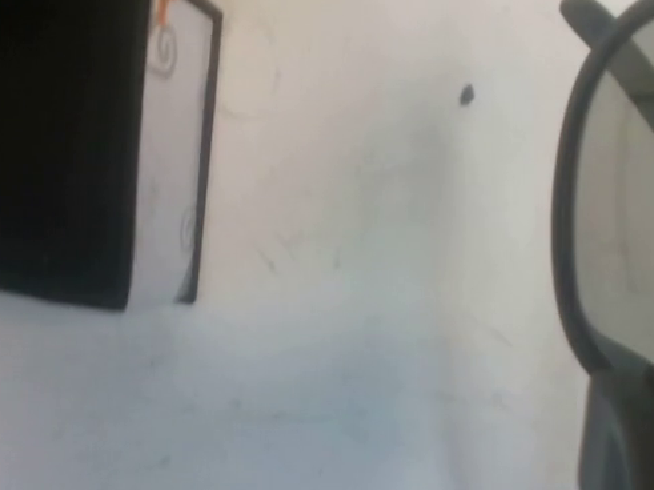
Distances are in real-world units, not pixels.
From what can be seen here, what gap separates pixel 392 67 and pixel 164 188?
2.25 inches

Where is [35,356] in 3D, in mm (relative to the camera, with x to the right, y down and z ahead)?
(-72, 28, 203)

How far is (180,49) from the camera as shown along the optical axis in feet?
0.60

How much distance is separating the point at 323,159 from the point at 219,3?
0.143ft

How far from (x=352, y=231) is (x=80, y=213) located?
59 millimetres

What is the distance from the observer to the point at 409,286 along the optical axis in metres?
0.18

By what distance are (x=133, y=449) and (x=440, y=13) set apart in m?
0.12

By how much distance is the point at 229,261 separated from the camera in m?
0.19

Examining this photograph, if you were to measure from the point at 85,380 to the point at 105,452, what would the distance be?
1.8 centimetres

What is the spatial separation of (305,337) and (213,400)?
0.090 feet

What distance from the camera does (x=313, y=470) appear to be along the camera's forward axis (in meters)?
0.19

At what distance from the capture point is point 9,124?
0.542 feet

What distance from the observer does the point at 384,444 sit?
0.18 meters

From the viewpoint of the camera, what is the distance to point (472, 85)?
0.18 m

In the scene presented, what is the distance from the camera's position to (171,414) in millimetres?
195

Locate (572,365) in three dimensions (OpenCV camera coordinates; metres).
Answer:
(0.053, 0.026, 0.172)

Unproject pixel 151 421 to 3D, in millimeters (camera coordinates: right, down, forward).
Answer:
(-42, 43, 196)

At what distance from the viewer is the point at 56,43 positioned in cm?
16.3
